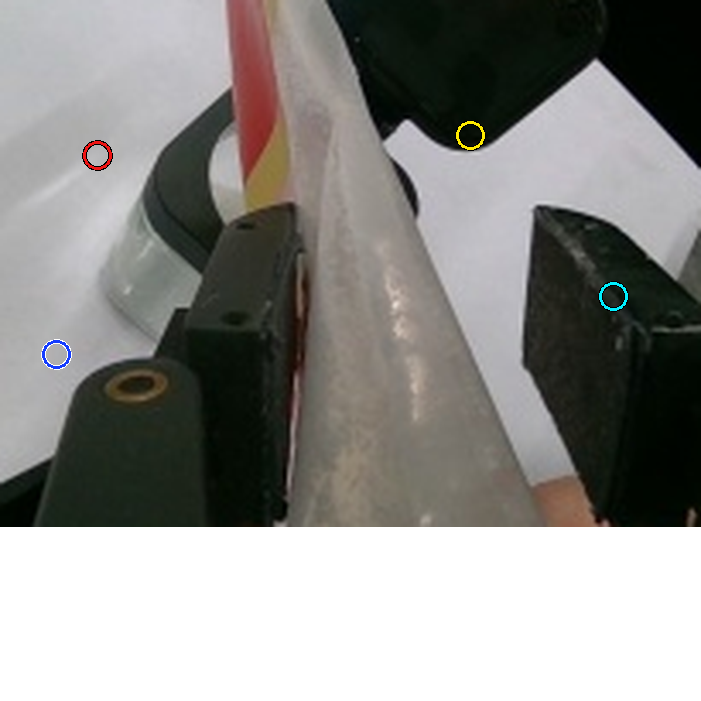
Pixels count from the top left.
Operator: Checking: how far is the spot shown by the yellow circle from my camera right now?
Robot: 239 mm
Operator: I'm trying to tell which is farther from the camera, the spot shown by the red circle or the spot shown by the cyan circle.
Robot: The spot shown by the red circle
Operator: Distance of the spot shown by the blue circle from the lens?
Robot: 255 mm
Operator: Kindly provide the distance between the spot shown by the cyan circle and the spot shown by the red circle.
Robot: 245 mm
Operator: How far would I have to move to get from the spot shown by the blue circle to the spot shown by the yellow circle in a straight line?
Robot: 158 mm
